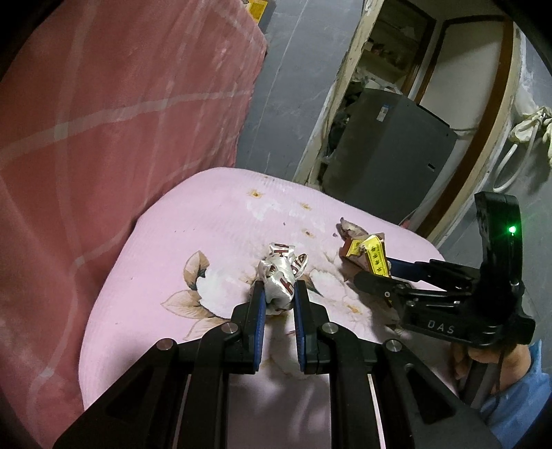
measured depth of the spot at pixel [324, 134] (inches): 23.1
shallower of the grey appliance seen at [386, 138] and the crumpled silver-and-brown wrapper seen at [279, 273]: crumpled silver-and-brown wrapper
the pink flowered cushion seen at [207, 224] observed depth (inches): 7.2
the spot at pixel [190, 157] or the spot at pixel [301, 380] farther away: spot at pixel [190, 157]
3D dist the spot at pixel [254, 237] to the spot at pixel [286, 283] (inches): 3.2
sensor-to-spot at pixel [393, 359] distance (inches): 2.1
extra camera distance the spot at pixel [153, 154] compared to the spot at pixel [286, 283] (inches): 1.7
